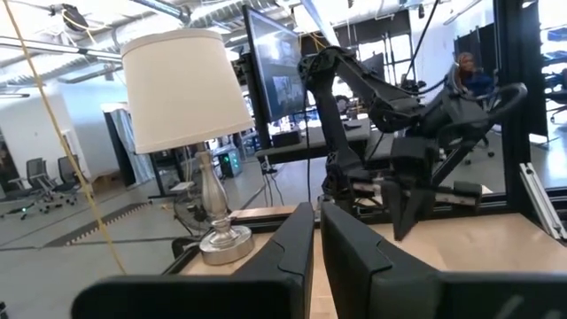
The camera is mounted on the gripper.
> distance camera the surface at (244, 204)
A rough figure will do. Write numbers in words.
Three hundred sixty-three centimetres
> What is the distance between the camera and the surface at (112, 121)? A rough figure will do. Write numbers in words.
Five hundred ninety-seven centimetres
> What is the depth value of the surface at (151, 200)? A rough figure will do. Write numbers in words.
Five hundred thirteen centimetres
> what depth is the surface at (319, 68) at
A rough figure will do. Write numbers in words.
Sixty-two centimetres
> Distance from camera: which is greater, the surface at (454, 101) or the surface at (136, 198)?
The surface at (136, 198)
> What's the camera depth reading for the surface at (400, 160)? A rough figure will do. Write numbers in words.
Forty-one centimetres
